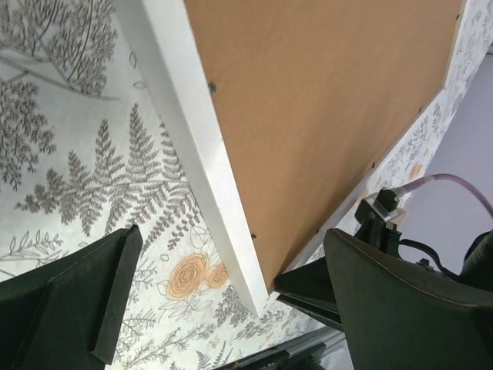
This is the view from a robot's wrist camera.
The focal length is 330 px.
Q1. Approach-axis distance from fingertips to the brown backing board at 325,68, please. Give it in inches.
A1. 5.7 in.

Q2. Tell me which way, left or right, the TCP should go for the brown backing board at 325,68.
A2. Easy: right.

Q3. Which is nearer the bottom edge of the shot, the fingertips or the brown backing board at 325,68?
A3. The fingertips are closer to the bottom edge than the brown backing board at 325,68.

